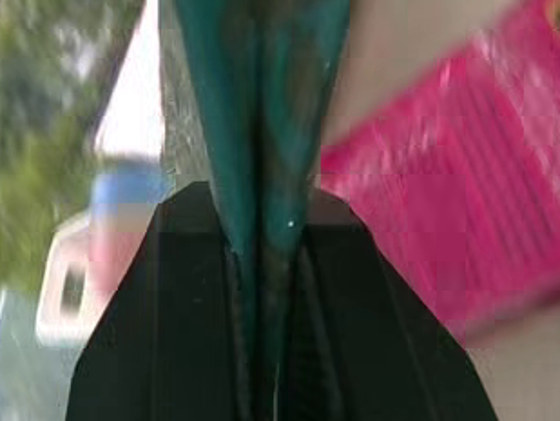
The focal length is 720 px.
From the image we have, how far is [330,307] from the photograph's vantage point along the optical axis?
0.222 feet

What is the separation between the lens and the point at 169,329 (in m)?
0.064

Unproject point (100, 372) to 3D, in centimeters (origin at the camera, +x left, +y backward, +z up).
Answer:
(1.6, -6.3, -1.4)

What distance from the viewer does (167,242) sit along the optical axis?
2.80 inches

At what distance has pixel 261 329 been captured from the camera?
0.075m

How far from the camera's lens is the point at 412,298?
0.071 metres

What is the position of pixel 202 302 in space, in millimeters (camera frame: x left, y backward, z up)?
(7, -66, -8)

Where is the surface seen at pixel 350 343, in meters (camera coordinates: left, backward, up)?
(-0.006, -0.066, -0.012)

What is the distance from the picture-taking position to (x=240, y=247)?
0.235 feet

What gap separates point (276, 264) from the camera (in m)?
0.072

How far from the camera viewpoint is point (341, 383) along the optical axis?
6.4 cm

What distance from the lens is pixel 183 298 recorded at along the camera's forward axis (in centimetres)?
6.6
